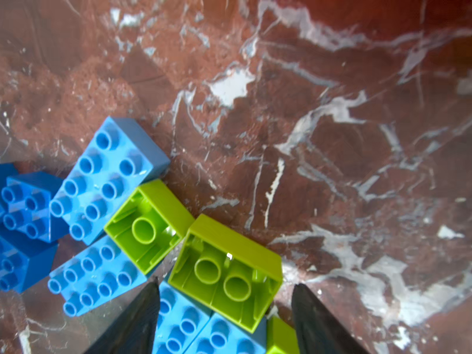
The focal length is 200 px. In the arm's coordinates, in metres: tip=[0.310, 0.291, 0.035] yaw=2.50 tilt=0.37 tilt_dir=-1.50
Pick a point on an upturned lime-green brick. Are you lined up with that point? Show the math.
Upturned lime-green brick: at (224, 269)
Where the gripper would land: (222, 287)
Error right in the image: about 0.000 m
Error up in the image: about 0.005 m
Image right, in the arm's axes = (cos(yaw), sin(yaw)) = (cos(2.50), sin(2.50)) = (-0.801, 0.598)
Image up, in the arm's axes = (-sin(yaw), cos(yaw)) = (-0.598, -0.801)
Move = error right * image right + error up * image up = 0.000 * (-0.801, 0.598) + 0.005 * (-0.598, -0.801) = (-0.003, -0.004) m
Target = tip + move = (0.310, 0.291) + (-0.003, -0.004) = (0.307, 0.287) m
Distance to move = sqrt((-0.003)^2 + (-0.004)^2) = 0.005 m
Lined up (within 0.02 m)? 0.005 < 0.02, so yes
